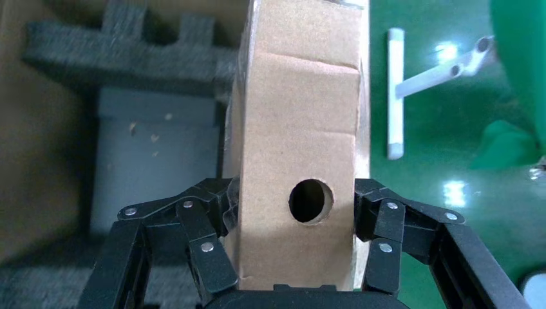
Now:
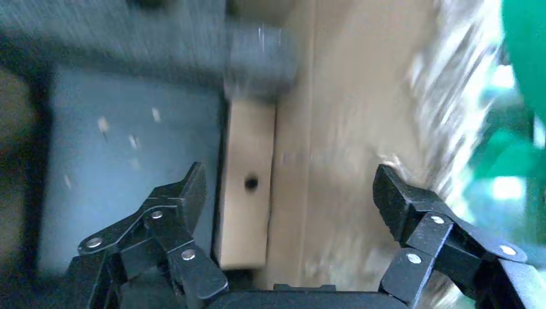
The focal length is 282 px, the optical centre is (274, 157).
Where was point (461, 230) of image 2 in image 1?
on the gripper
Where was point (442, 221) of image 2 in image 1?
on the gripper
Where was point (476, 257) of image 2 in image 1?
on the gripper
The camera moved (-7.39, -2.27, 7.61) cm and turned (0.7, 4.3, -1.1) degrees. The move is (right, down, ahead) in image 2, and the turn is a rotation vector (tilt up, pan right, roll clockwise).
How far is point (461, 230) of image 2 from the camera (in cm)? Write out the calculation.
Match in image 1: it moves with the camera, so can't triangulate
Estimated depth: about 9.9 cm
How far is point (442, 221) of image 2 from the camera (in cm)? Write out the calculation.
Match in image 1: it moves with the camera, so can't triangulate
Estimated depth: about 10.1 cm
